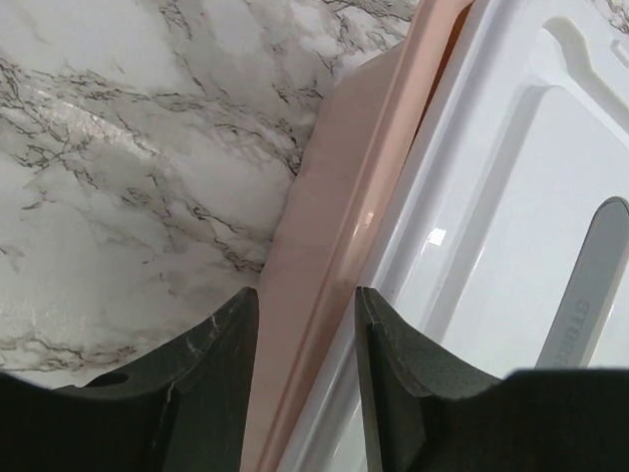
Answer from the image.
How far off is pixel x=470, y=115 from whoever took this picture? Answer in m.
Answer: approx. 0.158 m
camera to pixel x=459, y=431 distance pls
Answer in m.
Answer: approx. 0.046 m
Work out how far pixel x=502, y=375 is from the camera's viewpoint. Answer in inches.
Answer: approx. 7.5 in
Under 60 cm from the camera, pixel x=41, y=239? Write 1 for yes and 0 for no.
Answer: 1
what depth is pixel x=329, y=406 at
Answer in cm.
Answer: approx. 15.7 cm
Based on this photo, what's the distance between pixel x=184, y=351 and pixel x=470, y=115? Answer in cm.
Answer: approx. 12.8 cm
